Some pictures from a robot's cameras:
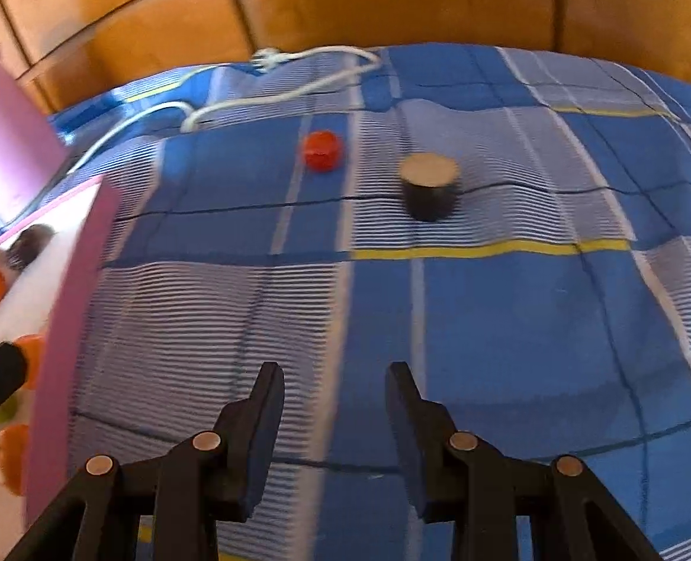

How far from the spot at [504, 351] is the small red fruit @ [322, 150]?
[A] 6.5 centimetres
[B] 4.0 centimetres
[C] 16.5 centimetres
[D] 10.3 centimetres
[C] 16.5 centimetres

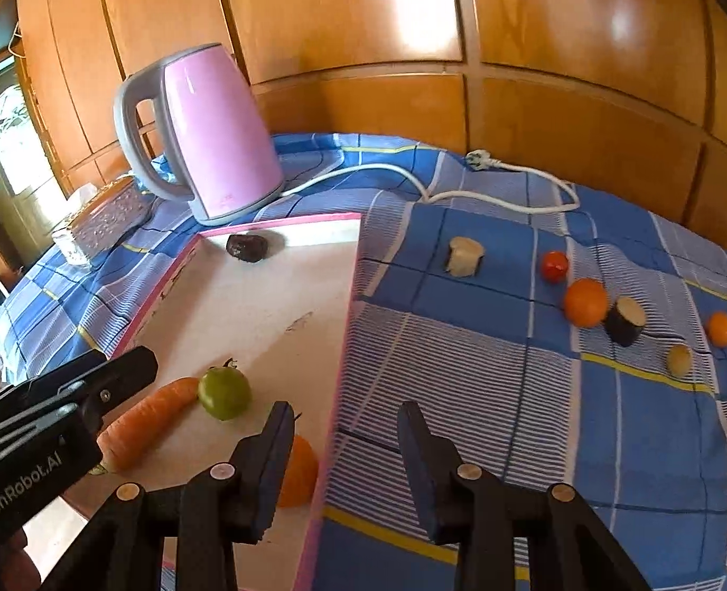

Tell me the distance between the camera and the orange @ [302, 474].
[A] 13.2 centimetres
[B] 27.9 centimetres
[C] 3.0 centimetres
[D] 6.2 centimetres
[A] 13.2 centimetres

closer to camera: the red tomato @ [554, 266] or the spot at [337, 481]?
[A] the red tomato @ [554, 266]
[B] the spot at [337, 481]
[B] the spot at [337, 481]

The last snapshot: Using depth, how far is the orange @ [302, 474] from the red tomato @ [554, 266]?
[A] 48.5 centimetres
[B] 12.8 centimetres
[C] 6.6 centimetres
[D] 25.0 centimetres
[D] 25.0 centimetres

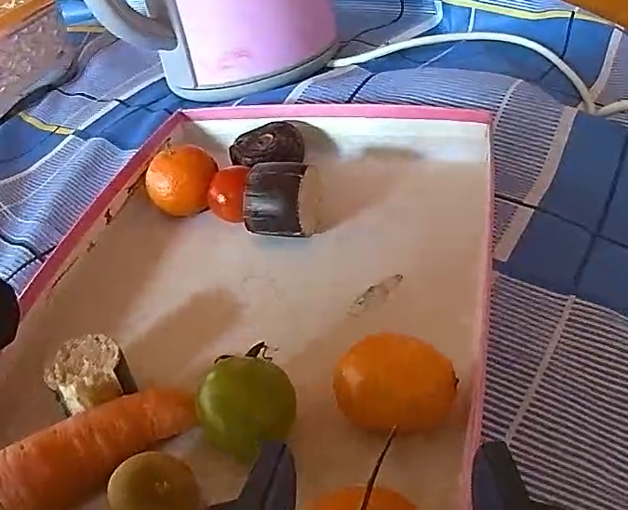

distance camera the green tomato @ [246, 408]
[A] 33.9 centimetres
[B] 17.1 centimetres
[B] 17.1 centimetres

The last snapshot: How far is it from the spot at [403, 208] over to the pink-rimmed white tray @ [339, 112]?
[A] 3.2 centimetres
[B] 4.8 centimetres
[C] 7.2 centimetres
[C] 7.2 centimetres

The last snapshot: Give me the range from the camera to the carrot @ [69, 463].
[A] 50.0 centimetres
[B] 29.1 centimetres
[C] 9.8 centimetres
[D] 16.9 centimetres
[D] 16.9 centimetres

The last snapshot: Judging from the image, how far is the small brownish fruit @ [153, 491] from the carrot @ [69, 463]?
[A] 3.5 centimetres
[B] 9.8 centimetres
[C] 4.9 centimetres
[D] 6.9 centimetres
[A] 3.5 centimetres

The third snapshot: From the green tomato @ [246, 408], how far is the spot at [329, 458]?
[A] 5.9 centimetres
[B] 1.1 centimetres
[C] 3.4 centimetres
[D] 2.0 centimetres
[C] 3.4 centimetres

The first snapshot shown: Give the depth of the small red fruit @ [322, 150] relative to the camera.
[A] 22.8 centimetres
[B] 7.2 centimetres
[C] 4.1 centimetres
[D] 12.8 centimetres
[A] 22.8 centimetres

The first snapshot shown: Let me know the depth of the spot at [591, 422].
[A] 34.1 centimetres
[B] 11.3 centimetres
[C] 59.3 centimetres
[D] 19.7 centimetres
[B] 11.3 centimetres

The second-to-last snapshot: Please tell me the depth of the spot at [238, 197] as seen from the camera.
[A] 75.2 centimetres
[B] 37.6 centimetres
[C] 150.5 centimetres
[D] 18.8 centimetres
[B] 37.6 centimetres

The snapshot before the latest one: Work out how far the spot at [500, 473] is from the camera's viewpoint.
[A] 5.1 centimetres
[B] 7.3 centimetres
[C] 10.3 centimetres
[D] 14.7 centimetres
[D] 14.7 centimetres

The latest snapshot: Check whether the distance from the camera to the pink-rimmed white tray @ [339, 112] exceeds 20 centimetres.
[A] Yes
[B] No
[A] Yes

